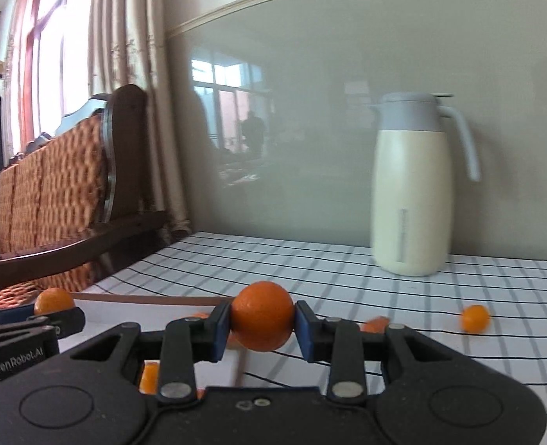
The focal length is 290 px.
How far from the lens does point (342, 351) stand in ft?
0.240

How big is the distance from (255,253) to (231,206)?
18.9 centimetres

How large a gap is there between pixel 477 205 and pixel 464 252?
9.4 centimetres

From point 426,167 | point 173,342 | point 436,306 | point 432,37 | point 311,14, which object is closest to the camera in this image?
point 173,342

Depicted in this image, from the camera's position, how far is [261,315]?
0.394 ft

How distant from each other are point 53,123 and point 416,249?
1.763 m

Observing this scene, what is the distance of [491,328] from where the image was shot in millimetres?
252

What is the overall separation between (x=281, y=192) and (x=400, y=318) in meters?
0.384

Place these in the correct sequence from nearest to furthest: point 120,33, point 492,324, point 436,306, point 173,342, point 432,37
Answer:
point 173,342, point 492,324, point 436,306, point 432,37, point 120,33

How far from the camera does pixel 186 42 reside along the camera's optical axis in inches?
24.73

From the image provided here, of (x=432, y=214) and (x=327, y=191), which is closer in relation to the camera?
(x=432, y=214)

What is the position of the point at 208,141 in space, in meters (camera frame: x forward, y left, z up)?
(0.675, 0.154, 0.196)

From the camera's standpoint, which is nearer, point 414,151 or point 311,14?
point 414,151

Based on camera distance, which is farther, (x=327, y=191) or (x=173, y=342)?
(x=327, y=191)

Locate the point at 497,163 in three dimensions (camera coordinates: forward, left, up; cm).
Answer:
(40.6, -40.8, 11.2)

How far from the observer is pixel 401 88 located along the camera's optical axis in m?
0.457

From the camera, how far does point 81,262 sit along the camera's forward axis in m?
0.474

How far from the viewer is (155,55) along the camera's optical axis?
61.4cm

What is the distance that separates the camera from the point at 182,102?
26.77 inches

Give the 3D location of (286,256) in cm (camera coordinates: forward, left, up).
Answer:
(52.8, -2.4, -6.1)

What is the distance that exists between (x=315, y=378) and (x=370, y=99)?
1.544 feet

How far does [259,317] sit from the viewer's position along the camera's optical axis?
120 mm

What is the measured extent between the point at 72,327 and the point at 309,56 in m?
0.581
